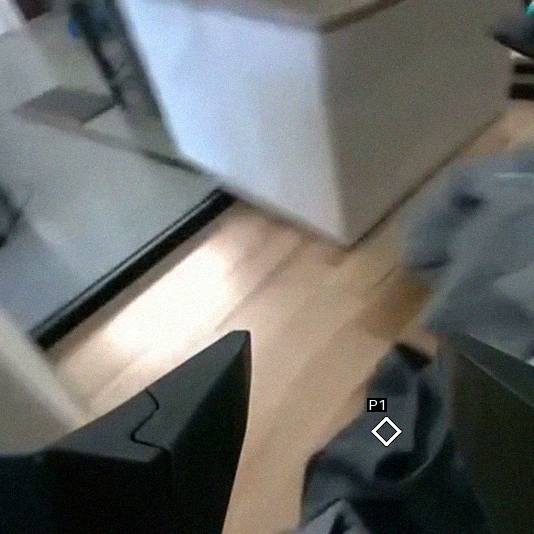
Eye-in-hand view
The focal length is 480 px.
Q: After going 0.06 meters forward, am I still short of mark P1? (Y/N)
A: Y
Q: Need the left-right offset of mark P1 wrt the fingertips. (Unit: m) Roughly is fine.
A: right 0.04 meters
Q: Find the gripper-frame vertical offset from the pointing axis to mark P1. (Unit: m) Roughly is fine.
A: down 0.14 meters
